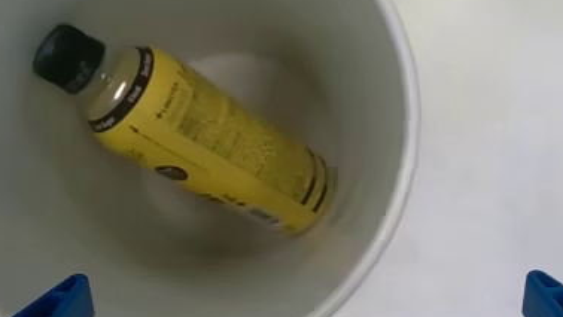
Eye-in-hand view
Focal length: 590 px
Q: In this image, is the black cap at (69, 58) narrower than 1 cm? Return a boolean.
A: False
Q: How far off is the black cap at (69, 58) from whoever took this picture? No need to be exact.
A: About 0.29 m
